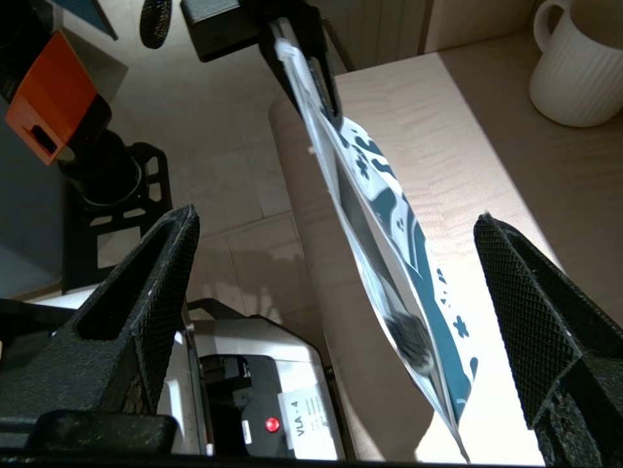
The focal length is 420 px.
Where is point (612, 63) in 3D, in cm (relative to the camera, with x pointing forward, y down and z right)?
(35.2, -14.4, 25.4)

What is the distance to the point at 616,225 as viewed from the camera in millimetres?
373

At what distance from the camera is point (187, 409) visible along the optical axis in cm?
45.1

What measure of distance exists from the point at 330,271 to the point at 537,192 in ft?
0.688

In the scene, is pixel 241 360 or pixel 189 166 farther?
pixel 189 166

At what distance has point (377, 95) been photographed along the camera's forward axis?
1.527 feet

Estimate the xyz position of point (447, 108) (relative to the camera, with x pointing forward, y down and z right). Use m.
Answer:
(0.449, -0.135, 0.146)

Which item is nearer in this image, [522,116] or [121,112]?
[522,116]

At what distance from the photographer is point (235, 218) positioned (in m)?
1.331

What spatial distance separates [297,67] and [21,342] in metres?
0.236

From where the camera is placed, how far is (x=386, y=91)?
0.467 metres

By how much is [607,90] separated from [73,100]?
52.5 cm

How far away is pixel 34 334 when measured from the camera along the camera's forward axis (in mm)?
256

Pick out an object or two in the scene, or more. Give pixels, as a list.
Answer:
- grey toothbrush (408, 331)
- bag (405, 247)

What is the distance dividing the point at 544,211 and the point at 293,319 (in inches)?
33.66

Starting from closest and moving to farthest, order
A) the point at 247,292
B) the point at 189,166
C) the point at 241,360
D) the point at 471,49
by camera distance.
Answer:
the point at 471,49, the point at 241,360, the point at 247,292, the point at 189,166

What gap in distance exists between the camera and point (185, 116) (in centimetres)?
158.5

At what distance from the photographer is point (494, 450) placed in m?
0.301
